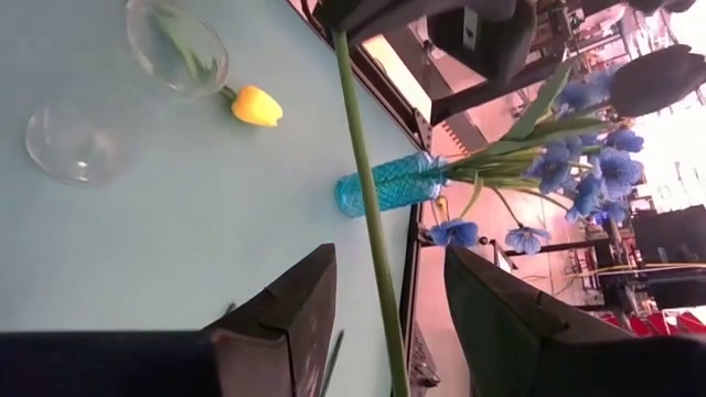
To stretch a string straight from the camera to one object, which needs the shorter string, the vase at x=408, y=180 or the blue blossom at x=457, y=232?
(a) the vase (b) the blue blossom
b
If this photo were mirrored horizontally, would the vase at x=408, y=180 appear to the right or left of the broad green leaf at x=523, y=127?
(a) right (b) left
a
Which side of the vase at x=408, y=180 needs a block so the broad green leaf at x=523, y=127 can't slide sideways into it, right or left, from the camera's view?
(a) right (b) left
a
Turn this photo upside down. Is the blue blossom at x=457, y=232 then to the right or left of the gripper?
(a) left (b) right
a
